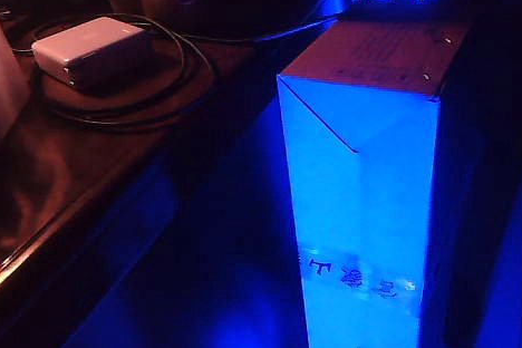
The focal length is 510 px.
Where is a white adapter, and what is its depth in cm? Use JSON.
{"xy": [98, 49], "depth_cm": 42.9}
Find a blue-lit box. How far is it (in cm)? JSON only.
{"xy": [358, 93], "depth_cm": 33.3}
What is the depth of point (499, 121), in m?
1.76
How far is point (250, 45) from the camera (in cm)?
47.6
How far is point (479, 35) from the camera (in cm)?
40.4
